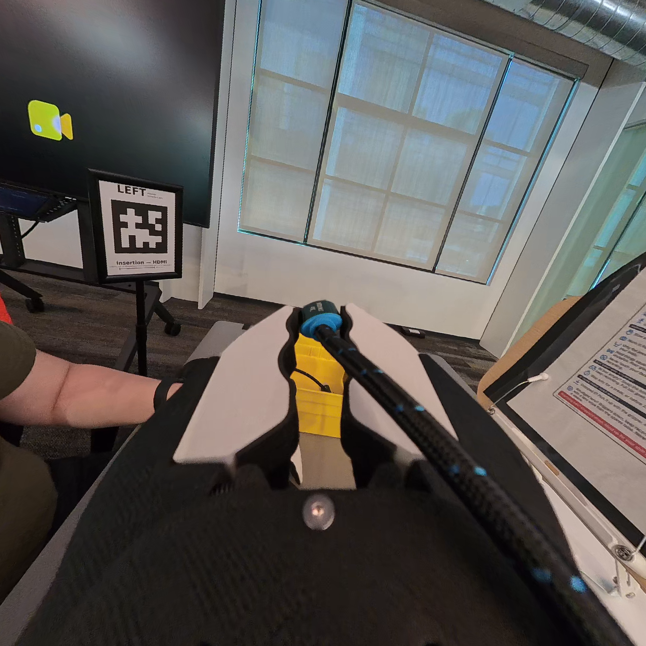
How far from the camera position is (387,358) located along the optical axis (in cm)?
9.4

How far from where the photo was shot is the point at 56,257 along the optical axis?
8.449ft

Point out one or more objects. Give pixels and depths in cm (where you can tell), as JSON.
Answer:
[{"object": "blue-collared HDMI plug", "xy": [320, 314], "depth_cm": 11.9}, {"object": "braided black cable", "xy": [437, 437]}, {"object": "dark wall screen", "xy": [105, 87], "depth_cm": 116.5}, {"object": "big window", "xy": [402, 140]}, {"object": "framed printed sheet", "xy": [576, 402], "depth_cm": 35.0}]

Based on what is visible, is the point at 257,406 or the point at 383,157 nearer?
the point at 257,406

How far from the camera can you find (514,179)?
2.90m

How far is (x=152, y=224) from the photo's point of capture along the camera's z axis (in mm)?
850

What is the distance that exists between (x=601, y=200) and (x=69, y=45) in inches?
161.68

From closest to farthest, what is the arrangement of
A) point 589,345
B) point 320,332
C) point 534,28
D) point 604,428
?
point 320,332
point 604,428
point 589,345
point 534,28

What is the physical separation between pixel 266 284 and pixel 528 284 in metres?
2.88

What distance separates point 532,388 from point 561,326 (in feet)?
0.35

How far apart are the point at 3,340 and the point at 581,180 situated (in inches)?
153.77

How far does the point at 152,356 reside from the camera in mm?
1807

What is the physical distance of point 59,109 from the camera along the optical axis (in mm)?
1183

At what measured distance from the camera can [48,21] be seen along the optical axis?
3.530 feet

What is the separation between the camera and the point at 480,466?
6.1cm

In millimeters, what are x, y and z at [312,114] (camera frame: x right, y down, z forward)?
(-96, -1961, 2545)

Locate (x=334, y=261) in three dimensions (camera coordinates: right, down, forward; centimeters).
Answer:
(12.9, -68.1, 302.0)

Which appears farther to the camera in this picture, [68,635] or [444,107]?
[444,107]
